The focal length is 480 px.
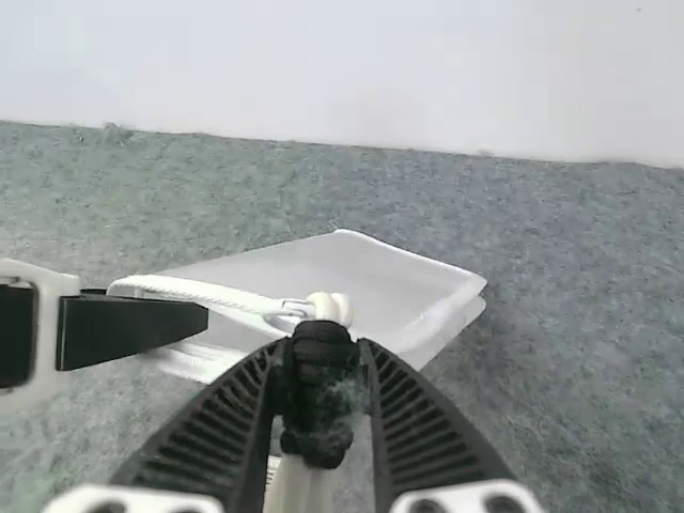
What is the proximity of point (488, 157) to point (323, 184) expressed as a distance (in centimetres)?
14.6

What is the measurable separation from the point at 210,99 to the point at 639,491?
1.473ft

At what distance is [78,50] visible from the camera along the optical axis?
17.90 inches

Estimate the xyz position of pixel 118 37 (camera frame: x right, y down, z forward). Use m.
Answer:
(-0.210, -0.197, 0.436)

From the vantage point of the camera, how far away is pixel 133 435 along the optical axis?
11.65 inches

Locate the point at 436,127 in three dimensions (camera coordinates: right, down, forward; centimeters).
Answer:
(7.7, -11.7, 43.6)

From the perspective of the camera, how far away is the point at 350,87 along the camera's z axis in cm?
42.7

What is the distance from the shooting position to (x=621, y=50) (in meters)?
0.36

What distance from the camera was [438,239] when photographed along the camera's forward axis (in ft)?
1.19

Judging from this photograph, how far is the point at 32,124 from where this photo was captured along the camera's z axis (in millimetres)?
548

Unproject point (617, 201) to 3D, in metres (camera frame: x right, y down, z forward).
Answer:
(0.202, -0.042, 0.368)

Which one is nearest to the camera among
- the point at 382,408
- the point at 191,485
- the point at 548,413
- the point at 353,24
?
the point at 191,485

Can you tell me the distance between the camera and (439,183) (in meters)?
0.41

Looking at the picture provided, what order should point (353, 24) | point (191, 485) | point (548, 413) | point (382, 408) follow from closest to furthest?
1. point (191, 485)
2. point (382, 408)
3. point (548, 413)
4. point (353, 24)

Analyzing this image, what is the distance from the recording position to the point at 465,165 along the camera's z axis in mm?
416

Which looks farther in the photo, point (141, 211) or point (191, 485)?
point (141, 211)

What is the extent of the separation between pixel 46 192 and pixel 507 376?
450 millimetres

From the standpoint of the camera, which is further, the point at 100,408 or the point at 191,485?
the point at 100,408

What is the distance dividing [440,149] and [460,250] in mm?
135

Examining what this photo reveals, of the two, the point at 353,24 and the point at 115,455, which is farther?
the point at 353,24

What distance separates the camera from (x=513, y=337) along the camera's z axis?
0.30m

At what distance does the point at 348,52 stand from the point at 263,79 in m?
0.09

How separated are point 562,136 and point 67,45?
462mm
